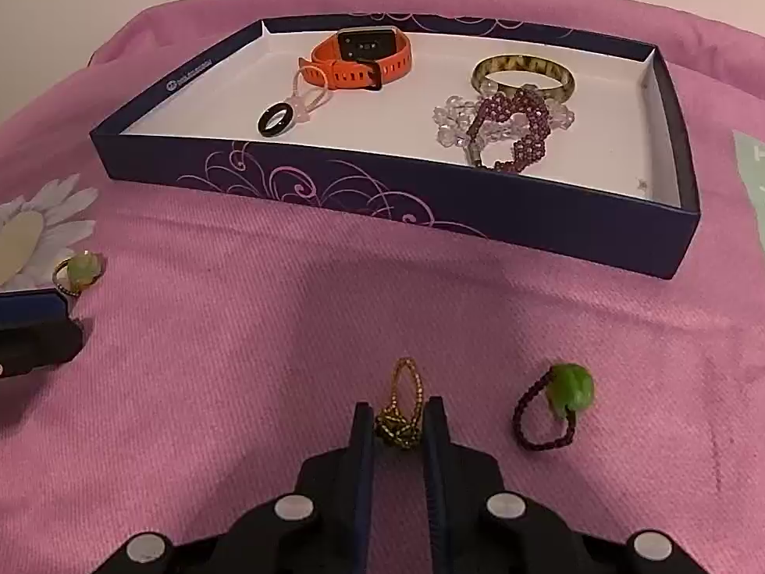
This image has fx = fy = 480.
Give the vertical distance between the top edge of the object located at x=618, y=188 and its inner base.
1 inch
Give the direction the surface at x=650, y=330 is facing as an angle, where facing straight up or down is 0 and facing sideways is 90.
0°
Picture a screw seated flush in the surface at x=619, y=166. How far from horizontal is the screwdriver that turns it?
90°
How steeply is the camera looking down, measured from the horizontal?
47°
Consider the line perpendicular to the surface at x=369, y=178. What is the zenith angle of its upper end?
90°
